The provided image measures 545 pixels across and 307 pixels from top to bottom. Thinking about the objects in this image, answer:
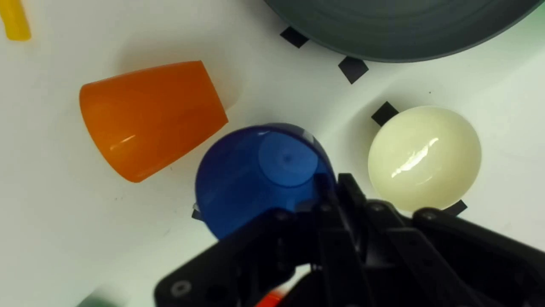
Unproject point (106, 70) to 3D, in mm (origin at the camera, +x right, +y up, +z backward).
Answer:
(-137, 69, -256)

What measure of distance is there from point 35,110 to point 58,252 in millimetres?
135

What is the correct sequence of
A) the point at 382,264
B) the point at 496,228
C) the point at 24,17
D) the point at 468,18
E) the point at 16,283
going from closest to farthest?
the point at 382,264 < the point at 468,18 < the point at 24,17 < the point at 496,228 < the point at 16,283

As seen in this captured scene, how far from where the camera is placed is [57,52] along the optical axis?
10.00 inches

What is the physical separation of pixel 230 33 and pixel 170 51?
0.050 m

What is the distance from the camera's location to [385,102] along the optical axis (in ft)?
0.835

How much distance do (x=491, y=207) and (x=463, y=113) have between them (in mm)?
89

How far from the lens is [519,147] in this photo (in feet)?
0.855

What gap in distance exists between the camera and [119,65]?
255 mm

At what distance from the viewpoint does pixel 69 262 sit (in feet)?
0.990

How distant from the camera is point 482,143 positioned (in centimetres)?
26.1

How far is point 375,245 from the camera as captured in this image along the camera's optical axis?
0.384 feet

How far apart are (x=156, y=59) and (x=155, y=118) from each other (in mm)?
93

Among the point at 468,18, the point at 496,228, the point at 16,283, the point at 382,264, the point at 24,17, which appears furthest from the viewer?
the point at 16,283

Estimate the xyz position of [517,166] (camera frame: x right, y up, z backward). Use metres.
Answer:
(0.205, -0.010, -0.264)

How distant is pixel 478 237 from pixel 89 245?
315mm

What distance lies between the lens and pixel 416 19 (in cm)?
23.2

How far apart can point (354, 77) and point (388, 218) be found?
6.21 inches

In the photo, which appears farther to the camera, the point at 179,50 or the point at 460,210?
the point at 460,210

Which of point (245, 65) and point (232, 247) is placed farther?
point (245, 65)

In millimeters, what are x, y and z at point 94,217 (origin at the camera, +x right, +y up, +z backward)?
(-166, -58, -289)

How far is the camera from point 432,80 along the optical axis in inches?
9.81

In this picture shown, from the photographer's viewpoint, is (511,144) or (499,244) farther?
(511,144)
